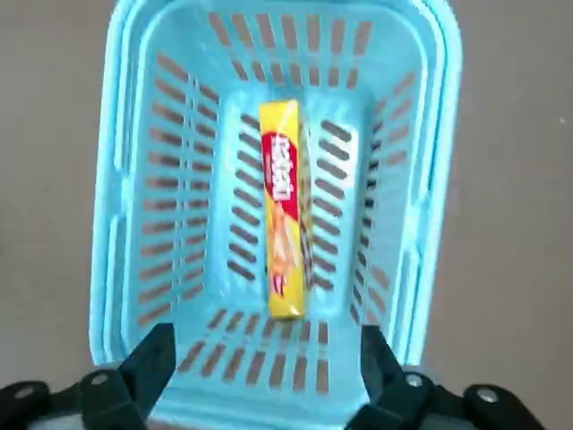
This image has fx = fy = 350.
<question>Is the light blue basket at 134,179 beyond where the jaws end up after a 20 centimeters advance along their pointing direction?
A. Yes
B. No</question>
<answer>B</answer>
<question>Up or down from the gripper's aim in the wrist cam: how far to the light blue basket at 134,179?
A. up by 6.7 centimeters
B. down by 6.7 centimeters</question>
<answer>A</answer>
<question>Teleop question: on the wrist feed, do I drive up or down to aim at the flat yellow snack at 282,219?
A. down
B. up</question>
<answer>B</answer>
<question>lateral delta fingertips to the light blue basket at 134,179
A. left by 10.7 centimeters
B. right by 10.7 centimeters</question>
<answer>A</answer>
<question>How much does the wrist need to advance for the fingertips to be even with the flat yellow snack at 282,219?
A. 76.3 centimeters
B. 7.4 centimeters
C. 35.1 centimeters
D. 16.2 centimeters</question>
<answer>D</answer>
